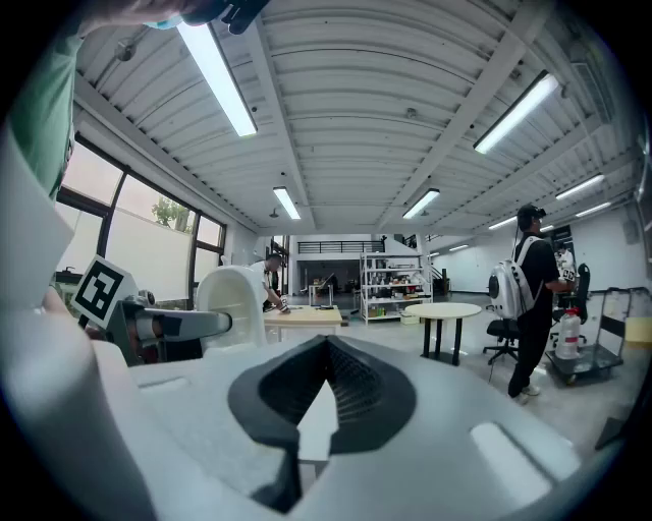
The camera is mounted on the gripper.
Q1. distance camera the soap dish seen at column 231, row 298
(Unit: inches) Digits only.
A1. 7.6

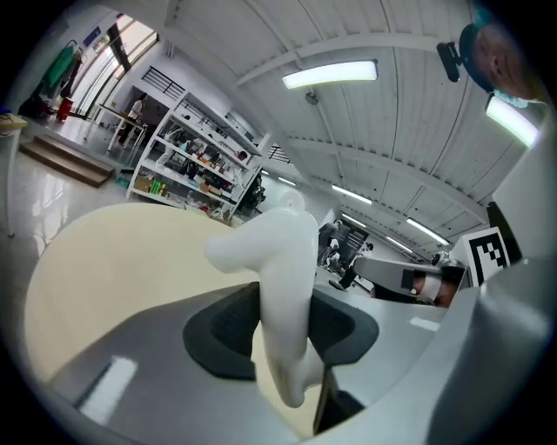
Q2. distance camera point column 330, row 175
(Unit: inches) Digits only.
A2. 154.6

